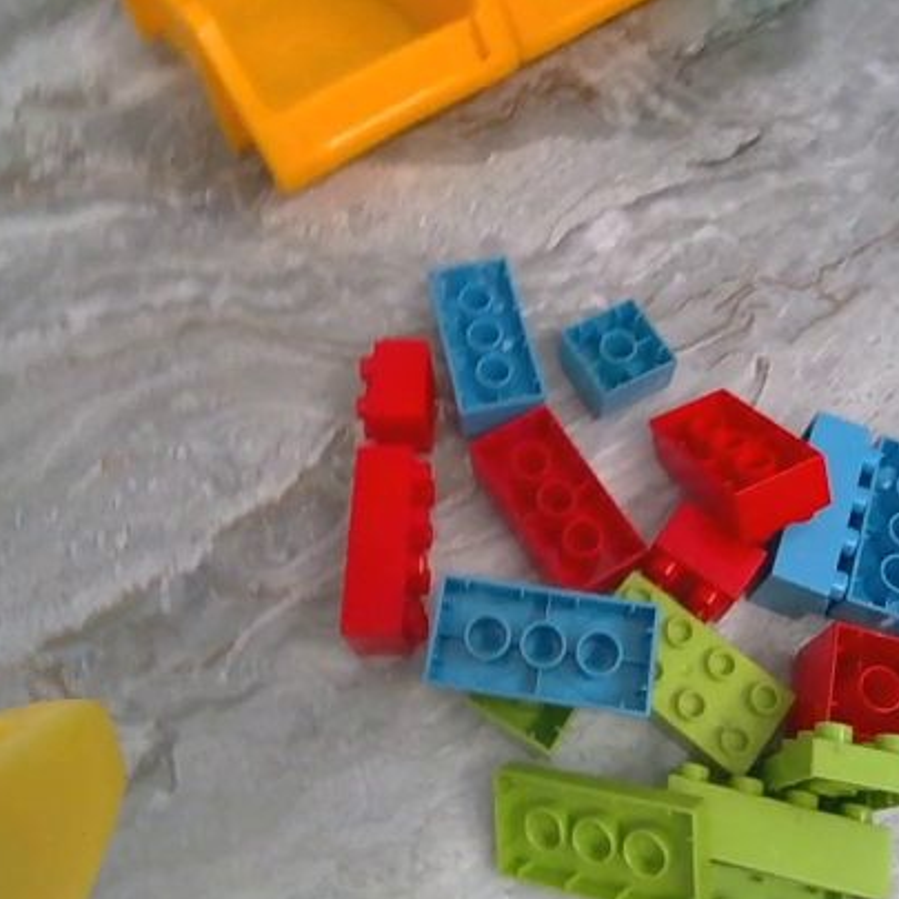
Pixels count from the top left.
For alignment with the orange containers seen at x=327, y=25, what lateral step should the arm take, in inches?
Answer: That's 4 inches to the left.
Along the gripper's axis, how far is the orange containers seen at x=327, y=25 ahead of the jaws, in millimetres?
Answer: 394 millimetres in the pointing direction.
